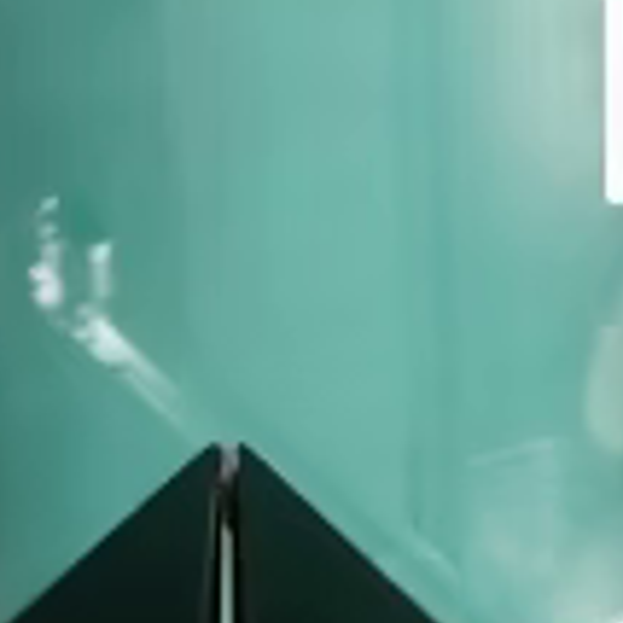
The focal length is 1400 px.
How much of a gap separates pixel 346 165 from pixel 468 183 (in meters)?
0.040

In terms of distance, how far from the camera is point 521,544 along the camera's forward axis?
447mm

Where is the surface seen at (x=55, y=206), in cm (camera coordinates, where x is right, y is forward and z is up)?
(-6.3, 34.2, 2.6)

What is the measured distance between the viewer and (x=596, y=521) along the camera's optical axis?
18.07 inches

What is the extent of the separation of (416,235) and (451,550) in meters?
0.104

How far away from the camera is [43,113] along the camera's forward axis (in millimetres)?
333

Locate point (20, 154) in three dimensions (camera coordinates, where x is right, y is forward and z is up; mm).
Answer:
(-70, 334, 38)

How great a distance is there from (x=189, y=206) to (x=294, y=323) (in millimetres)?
47

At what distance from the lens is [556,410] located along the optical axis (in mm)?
437

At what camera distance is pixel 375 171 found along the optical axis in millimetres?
381

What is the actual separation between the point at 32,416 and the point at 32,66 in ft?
0.295

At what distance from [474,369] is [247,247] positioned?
0.087 meters

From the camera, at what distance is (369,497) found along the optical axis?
0.414m

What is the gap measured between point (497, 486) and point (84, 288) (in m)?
0.154

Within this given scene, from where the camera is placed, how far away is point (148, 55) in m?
0.341

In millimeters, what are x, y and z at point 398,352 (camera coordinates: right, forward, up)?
(25, 403, -12)

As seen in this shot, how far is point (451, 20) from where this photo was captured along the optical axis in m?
0.378

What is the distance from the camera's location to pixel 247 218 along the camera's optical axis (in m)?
0.367
